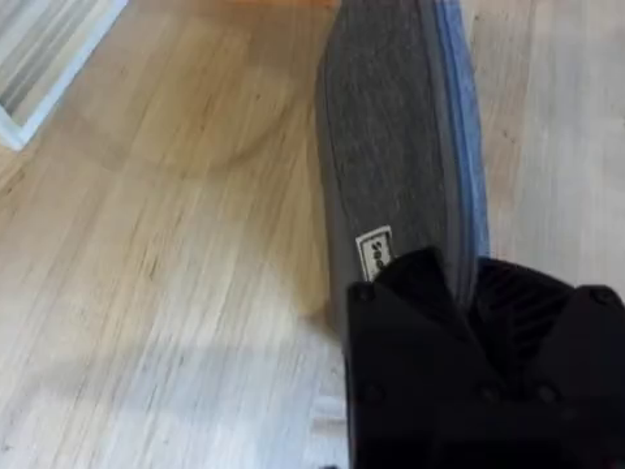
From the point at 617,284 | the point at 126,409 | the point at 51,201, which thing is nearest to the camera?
the point at 126,409

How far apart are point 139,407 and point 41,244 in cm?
10.0

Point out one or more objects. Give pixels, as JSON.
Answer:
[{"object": "bag", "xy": [399, 170]}]

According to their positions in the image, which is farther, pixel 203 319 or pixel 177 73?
pixel 177 73

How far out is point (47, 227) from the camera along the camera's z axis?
259 millimetres

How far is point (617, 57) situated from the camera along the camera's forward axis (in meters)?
0.346

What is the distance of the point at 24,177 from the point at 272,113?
0.468 ft

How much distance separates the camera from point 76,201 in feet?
0.871

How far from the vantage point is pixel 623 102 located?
0.333 m

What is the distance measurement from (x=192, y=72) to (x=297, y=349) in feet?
0.599

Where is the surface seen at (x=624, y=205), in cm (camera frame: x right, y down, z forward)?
(20.6, -1.9, 30.4)

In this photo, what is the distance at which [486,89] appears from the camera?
32.3cm

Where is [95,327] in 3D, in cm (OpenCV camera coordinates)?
(-10.9, 4.7, 24.5)

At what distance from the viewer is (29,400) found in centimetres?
23.1

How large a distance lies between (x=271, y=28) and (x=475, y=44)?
0.145m

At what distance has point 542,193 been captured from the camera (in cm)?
30.0

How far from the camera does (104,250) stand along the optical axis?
0.847 feet

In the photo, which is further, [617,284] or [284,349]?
[617,284]
